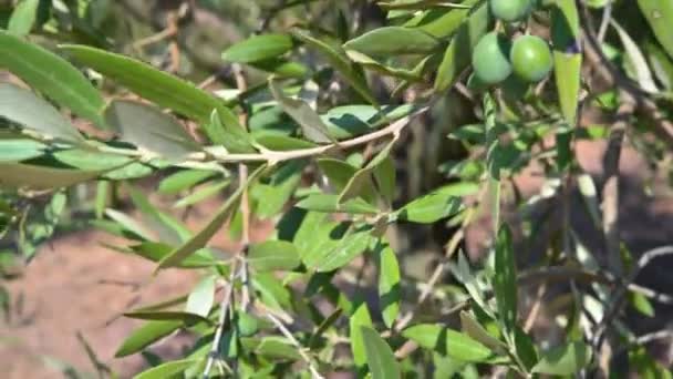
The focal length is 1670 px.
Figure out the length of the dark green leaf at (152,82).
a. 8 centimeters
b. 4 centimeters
a
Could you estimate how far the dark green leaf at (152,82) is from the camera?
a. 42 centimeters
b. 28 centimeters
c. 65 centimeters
c
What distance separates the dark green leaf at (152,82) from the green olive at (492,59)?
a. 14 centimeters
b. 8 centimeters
a
